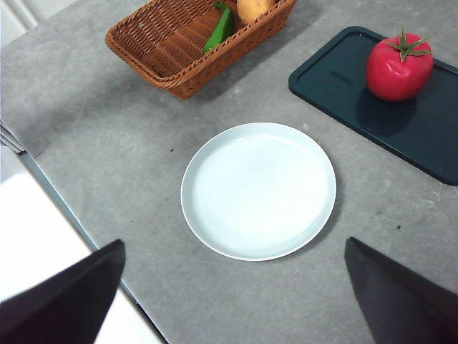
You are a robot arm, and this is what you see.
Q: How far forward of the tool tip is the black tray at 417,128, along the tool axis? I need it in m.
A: 0.29 m
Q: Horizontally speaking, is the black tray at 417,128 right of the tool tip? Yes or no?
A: Yes
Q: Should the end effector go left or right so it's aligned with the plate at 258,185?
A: Right
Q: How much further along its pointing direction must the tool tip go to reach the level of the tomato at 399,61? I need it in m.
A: 0.30 m
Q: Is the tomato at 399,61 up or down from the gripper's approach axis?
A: Up
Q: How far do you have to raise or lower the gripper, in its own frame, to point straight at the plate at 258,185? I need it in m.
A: 0.09 m down
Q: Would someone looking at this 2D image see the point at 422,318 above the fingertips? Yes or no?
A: No
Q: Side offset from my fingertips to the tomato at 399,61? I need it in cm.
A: 19 cm right
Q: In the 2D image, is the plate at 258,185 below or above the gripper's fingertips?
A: Above
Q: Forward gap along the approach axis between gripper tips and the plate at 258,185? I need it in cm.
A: 26 cm
